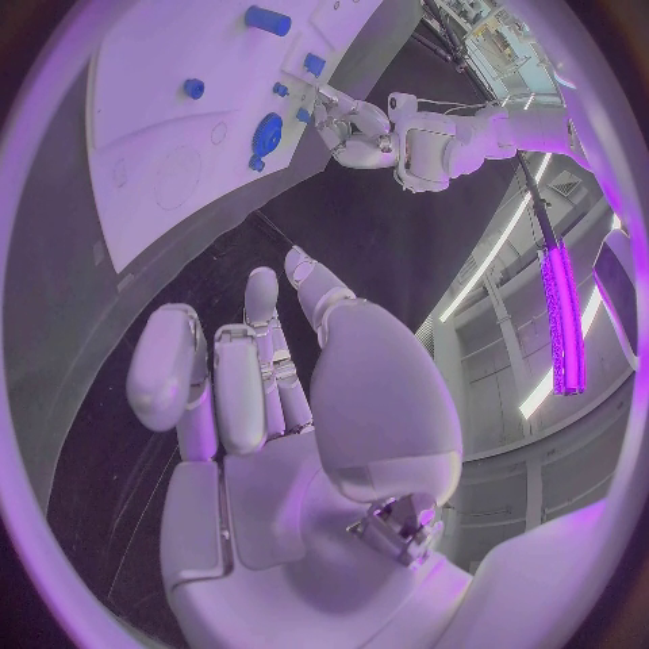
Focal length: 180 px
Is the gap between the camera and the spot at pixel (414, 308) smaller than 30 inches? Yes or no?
No
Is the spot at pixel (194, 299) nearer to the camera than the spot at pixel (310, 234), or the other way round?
The spot at pixel (194, 299)
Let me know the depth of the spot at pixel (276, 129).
About 8.3 inches
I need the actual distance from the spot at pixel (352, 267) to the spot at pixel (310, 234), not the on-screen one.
About 11.4 inches
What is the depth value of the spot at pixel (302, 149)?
About 15.2 inches
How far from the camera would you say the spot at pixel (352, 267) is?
About 41.6 inches
